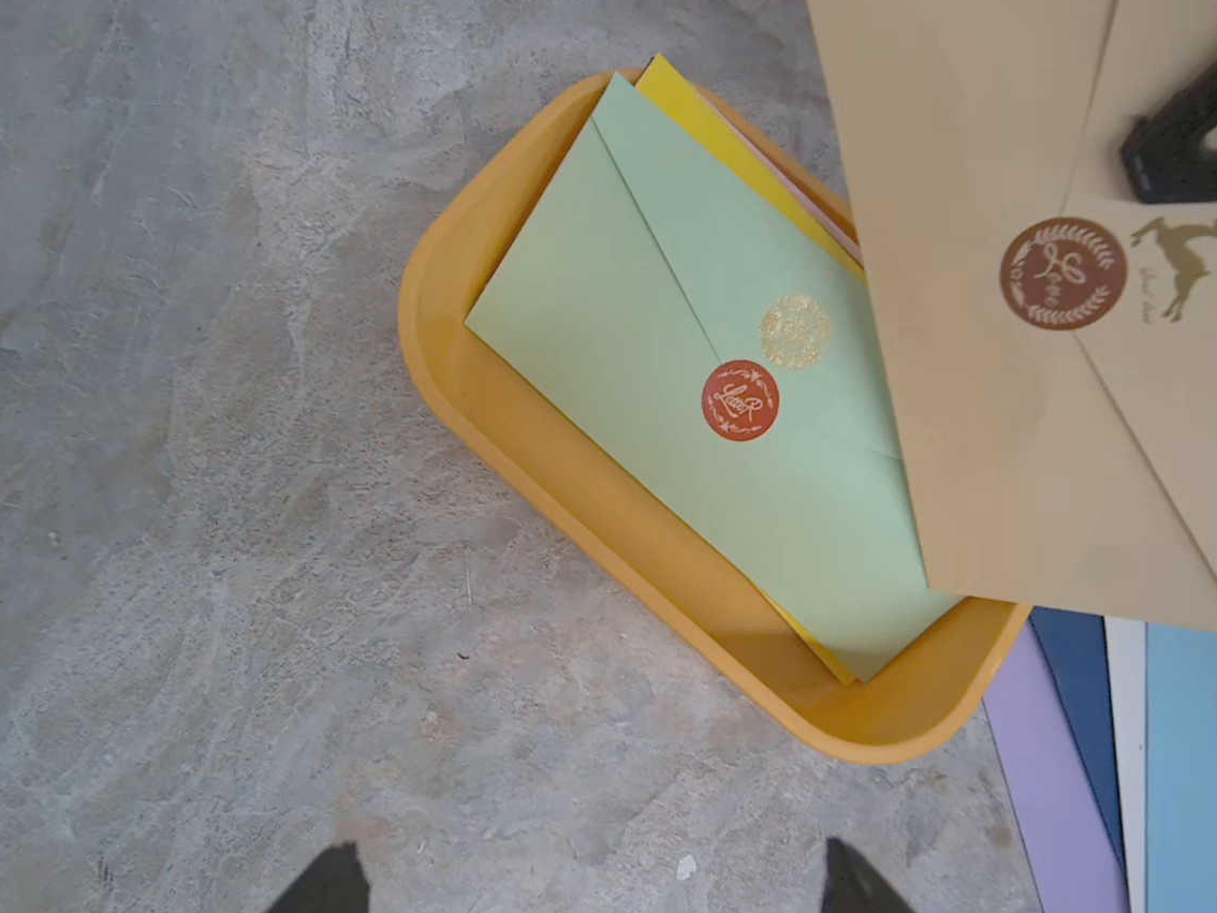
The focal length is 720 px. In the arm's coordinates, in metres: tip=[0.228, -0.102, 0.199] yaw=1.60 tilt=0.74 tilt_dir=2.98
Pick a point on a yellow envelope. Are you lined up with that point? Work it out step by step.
Yellow envelope: at (695, 114)
Spot straight below the gripper: (514, 730)
Error right in the image ~ 0.056 m
Error up in the image ~ 0.205 m
Image right, in the arm's axes = (cos(yaw), sin(yaw)) = (cos(1.60), sin(1.60)) = (-0.029, 1.000)
Image up, in the arm's axes = (-sin(yaw), cos(yaw)) = (-1.000, -0.029)
Move = error right * image right + error up * image up = 0.056 * (-0.029, 1.000) + 0.205 * (-1.000, -0.029) = (-0.207, 0.050) m
Target = tip + move = (0.228, -0.102) + (-0.207, 0.050) = (0.021, -0.052) m
Distance to move = sqrt((-0.207)**2 + 0.050**2) = 0.213 m
Lined up (within 0.02 m)? 0.213 >= 0.02, so no
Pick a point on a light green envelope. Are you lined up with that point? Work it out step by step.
Light green envelope: at (706, 457)
Spot straight below the gripper: (514, 730)
Error right in the image ~ 0.073 m
Error up in the image ~ 0.098 m
Image right, in the arm's axes = (cos(yaw), sin(yaw)) = (cos(1.60), sin(1.60)) = (-0.029, 1.000)
Image up, in the arm's axes = (-sin(yaw), cos(yaw)) = (-1.000, -0.029)
Move = error right * image right + error up * image up = 0.073 * (-0.029, 1.000) + 0.098 * (-1.000, -0.029) = (-0.100, 0.070) m
Target = tip + move = (0.228, -0.102) + (-0.100, 0.070) = (0.128, -0.032) m
Distance to move = sqrt((-0.100)**2 + 0.070**2) = 0.122 m
Lined up (within 0.02 m)? 0.122 >= 0.02, so no
